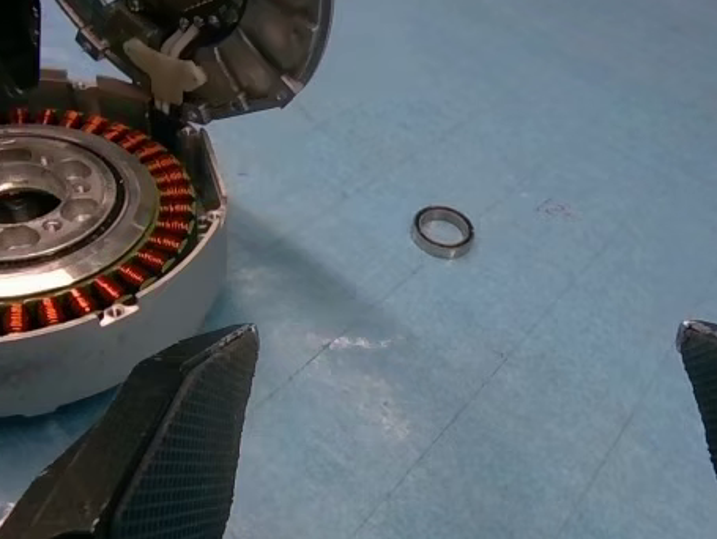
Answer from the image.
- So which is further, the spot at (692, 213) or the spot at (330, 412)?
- The spot at (692, 213).
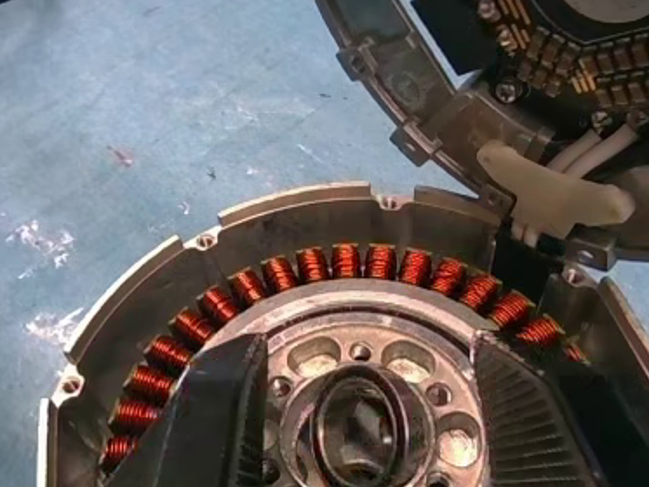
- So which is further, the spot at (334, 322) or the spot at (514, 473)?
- The spot at (334, 322).
